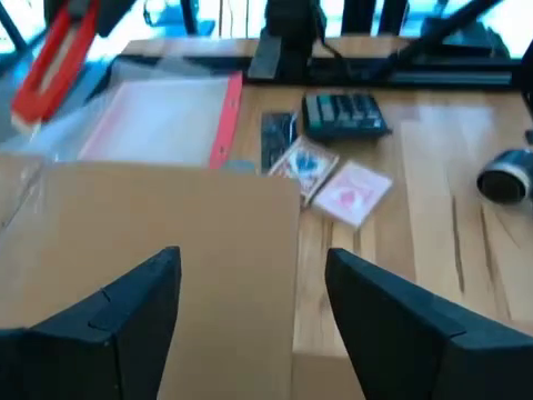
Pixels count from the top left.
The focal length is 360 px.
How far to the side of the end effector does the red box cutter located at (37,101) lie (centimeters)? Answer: 11.3 to the left
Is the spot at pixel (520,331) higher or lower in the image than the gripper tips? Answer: lower
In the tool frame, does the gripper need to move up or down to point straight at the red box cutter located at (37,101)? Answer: up
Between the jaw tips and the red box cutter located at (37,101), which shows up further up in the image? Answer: the red box cutter located at (37,101)
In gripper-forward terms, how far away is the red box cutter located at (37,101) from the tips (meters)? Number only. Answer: 0.109
